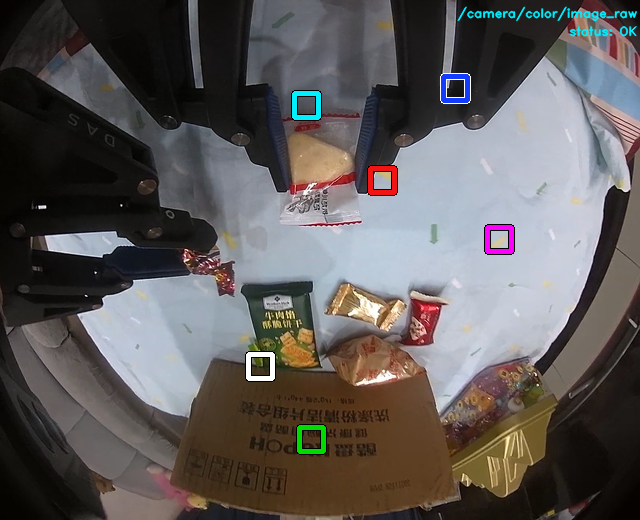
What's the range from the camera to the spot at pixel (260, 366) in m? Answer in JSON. {"result_m": 0.228}
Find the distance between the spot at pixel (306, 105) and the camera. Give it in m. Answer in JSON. {"result_m": 0.125}
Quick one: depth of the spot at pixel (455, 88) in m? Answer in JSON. {"result_m": 0.061}
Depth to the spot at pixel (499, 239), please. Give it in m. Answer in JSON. {"result_m": 0.161}
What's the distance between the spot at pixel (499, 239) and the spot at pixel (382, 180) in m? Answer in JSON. {"result_m": 0.112}
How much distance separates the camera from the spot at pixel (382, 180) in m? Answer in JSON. {"result_m": 0.145}
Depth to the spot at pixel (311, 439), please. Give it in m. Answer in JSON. {"result_m": 0.159}
